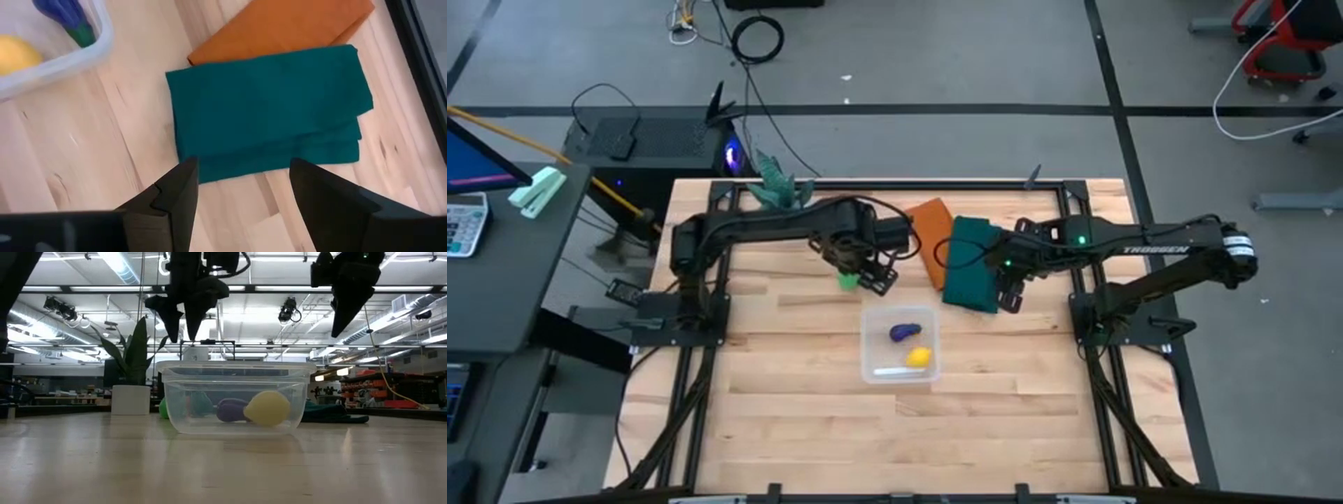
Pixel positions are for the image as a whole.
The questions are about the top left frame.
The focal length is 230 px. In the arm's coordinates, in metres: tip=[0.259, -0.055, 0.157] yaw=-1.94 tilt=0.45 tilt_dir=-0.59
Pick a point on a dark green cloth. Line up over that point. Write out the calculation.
Dark green cloth: pixel (269, 111)
Spot straight below the gripper: (217, 155)
Error right in the image ≈ 0.061 m
Error up in the image ≈ 0.051 m
Image right, in the arm's axes = (cos(yaw), sin(yaw)) = (cos(-1.94), sin(-1.94)) = (-0.361, -0.933)
Image up, in the arm's axes = (-sin(yaw), cos(yaw)) = (0.933, -0.361)
Move = error right × image right + error up × image up = 0.061 × (-0.361, -0.933) + 0.051 × (0.933, -0.361) = (0.026, -0.075) m
New position = tip + move = (0.259, -0.055) + (0.026, -0.075) = (0.285, -0.130) m
Length of the move = √(0.026² + (-0.075)²) = 0.079 m
Lined up already (within 0.02 m)? 0.079 ≥ 0.02, so no
